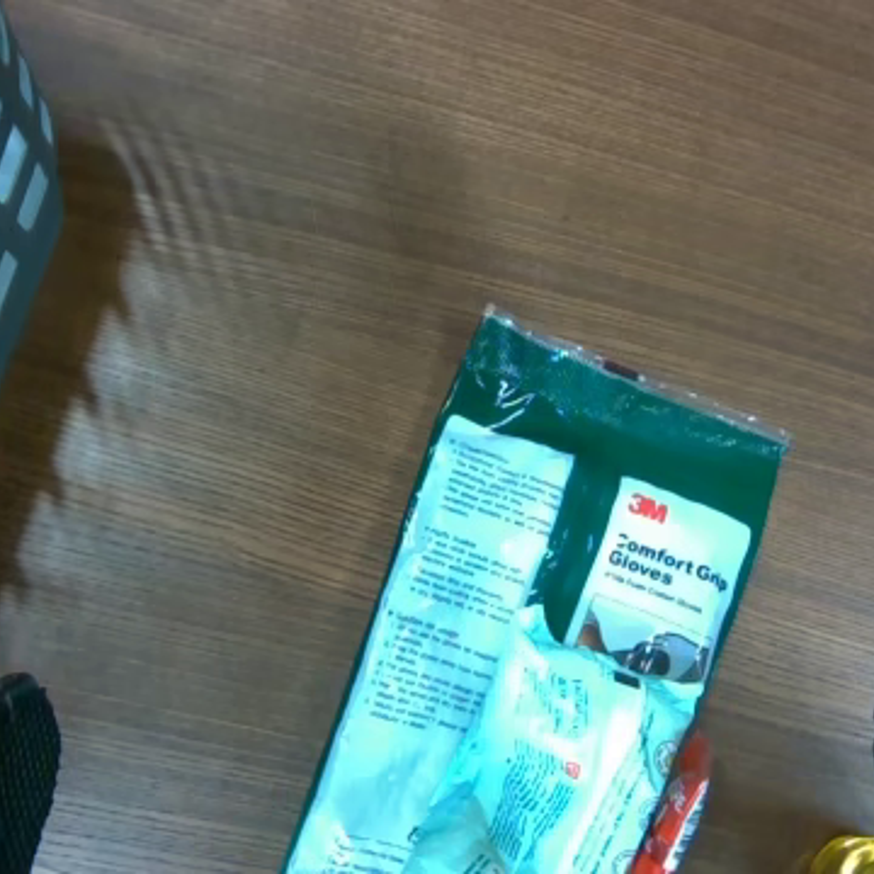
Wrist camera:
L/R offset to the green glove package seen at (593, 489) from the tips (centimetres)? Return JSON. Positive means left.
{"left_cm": -4.8}

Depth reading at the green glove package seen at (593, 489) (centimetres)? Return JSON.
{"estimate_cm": 30.3}

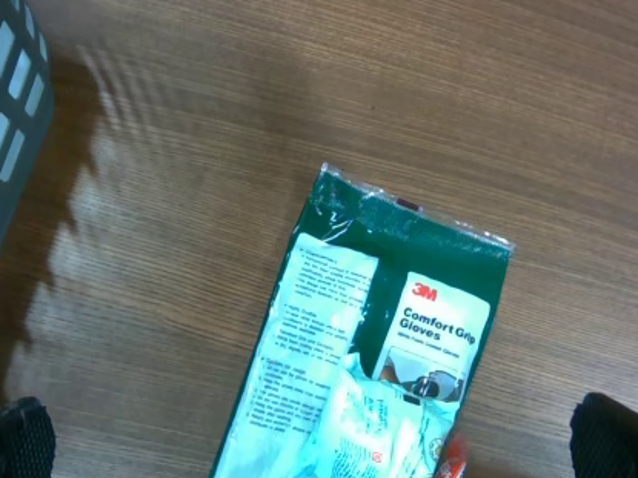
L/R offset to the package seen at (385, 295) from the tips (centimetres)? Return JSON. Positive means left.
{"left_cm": -4.3}

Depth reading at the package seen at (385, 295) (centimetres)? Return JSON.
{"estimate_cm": 30.0}

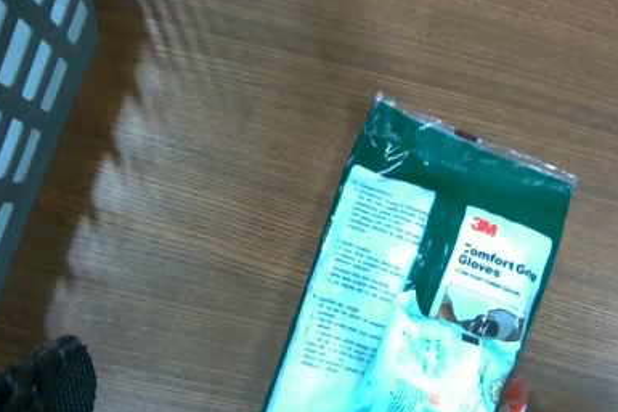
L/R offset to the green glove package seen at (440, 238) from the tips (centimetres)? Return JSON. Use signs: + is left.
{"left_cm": -4.3}

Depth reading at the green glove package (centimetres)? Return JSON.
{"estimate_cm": 30.0}

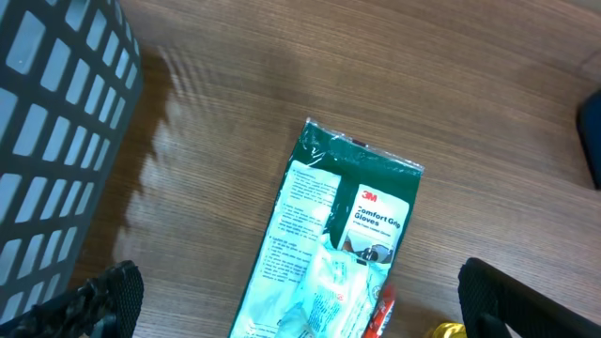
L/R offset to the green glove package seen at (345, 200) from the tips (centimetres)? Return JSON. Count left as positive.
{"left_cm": -4.3}

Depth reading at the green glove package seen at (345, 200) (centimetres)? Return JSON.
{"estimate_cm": 30.0}

